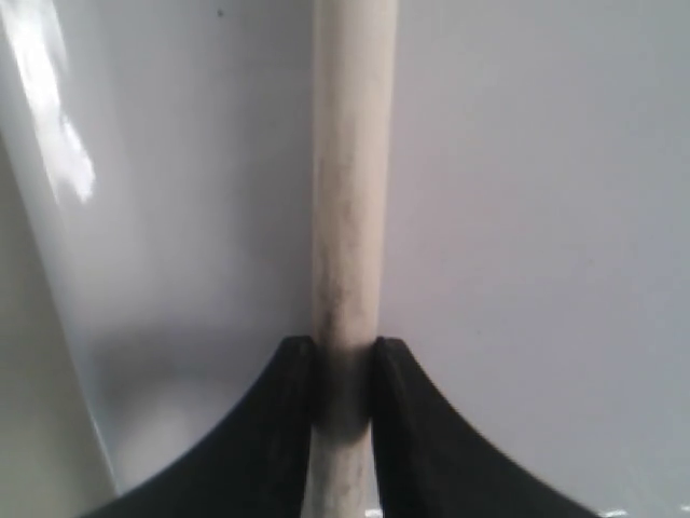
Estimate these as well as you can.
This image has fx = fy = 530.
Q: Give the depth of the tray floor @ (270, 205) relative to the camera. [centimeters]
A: ~11.9 cm
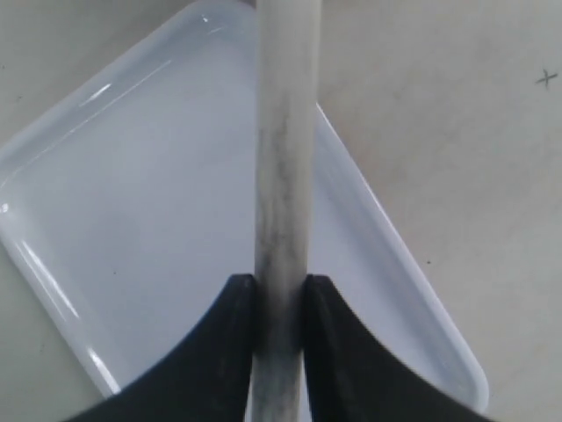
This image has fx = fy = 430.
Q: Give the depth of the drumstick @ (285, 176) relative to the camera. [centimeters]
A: ~10.4 cm
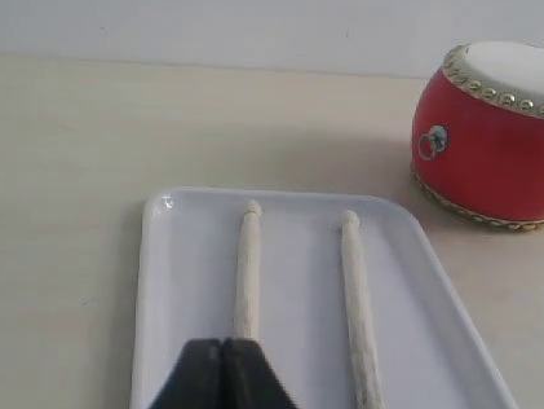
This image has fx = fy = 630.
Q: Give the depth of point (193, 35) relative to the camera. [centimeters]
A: ~64.7 cm
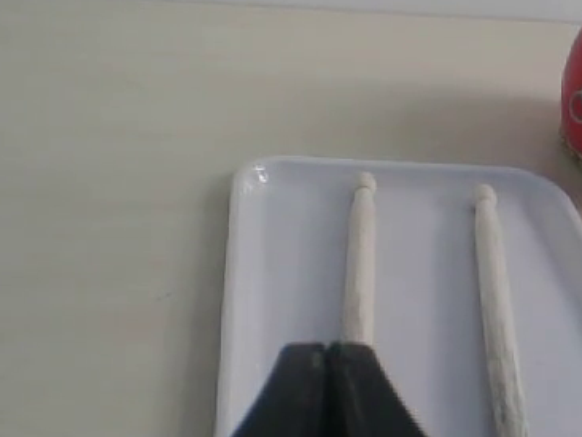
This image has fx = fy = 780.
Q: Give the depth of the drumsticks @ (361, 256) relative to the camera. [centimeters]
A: ~41.1 cm
